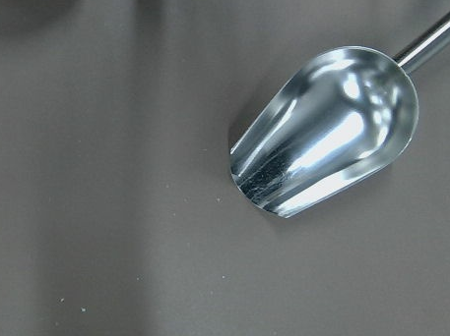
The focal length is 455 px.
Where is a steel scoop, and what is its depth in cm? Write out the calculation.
Position in the image: (323, 133)
Endpoints: (344, 47), (400, 154)
Span in pixels = sqrt((400 - 344)^2 + (154 - 47)^2) = 121 px
Real span: about 9.0 cm
Depth = focal length * real span / span in pixels = 455 * 9.0 / 121 = 33.8 cm
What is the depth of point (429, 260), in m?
0.369
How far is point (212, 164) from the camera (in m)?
0.377
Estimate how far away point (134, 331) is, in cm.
37.1
